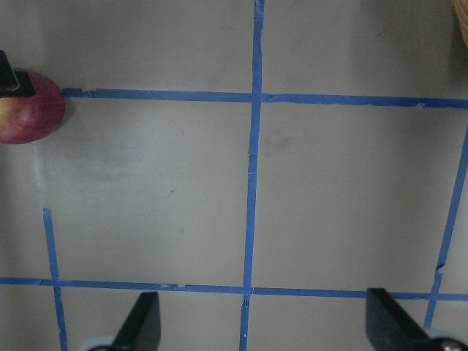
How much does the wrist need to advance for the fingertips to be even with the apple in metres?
0.169m

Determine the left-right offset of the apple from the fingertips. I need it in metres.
left by 0.207m

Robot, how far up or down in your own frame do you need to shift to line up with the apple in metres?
up by 0.093m

